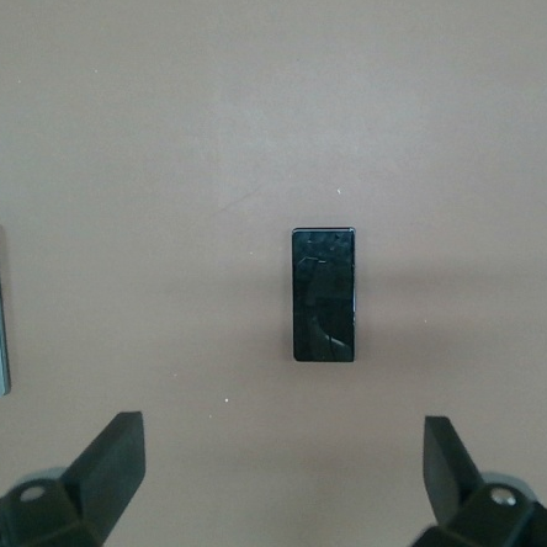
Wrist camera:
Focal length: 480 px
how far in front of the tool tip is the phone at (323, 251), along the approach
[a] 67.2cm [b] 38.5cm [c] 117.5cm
[b]
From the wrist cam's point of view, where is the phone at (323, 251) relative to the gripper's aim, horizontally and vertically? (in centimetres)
1.9cm to the right, then 1.7cm up.
